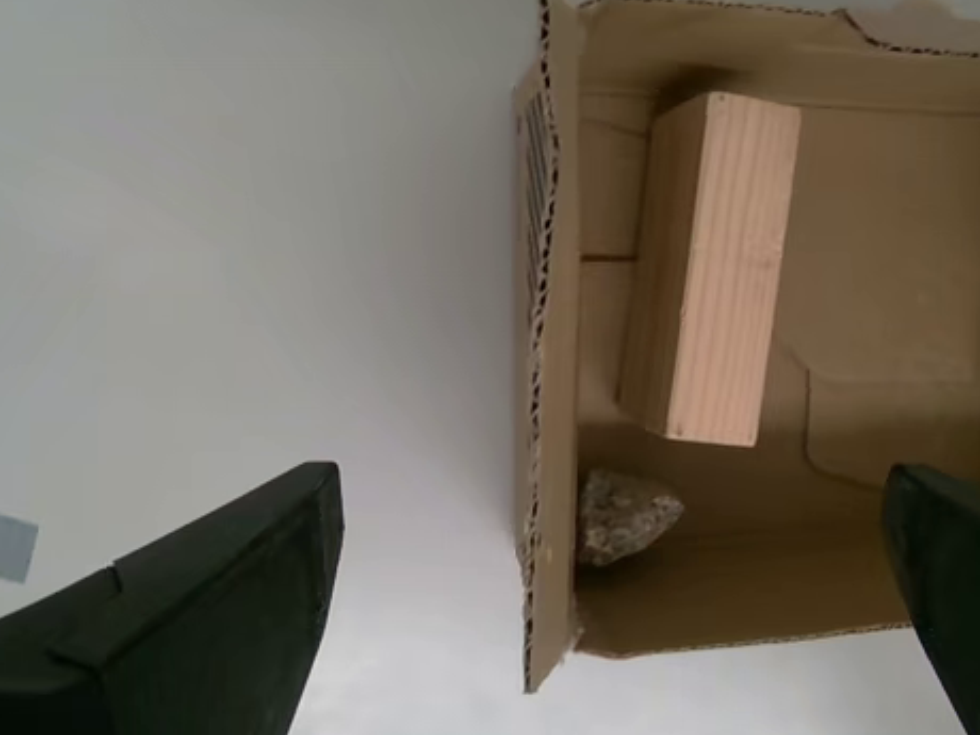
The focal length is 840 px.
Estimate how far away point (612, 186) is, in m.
0.354
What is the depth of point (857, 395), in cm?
38.6
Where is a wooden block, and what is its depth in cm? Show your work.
Position in the image: (721, 152)
Edge pixels: (683, 437), (730, 95)
Apparent size = sqrt((730 - 683)^2 + (437 - 95)^2) = 345 px
True size: about 12.2 cm
Distance = focal length * true size / apparent size = 840 * 12.2 / 345 = 29.7 cm
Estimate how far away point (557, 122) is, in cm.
17.4
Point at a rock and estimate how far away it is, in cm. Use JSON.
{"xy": [627, 512], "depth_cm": 31.7}
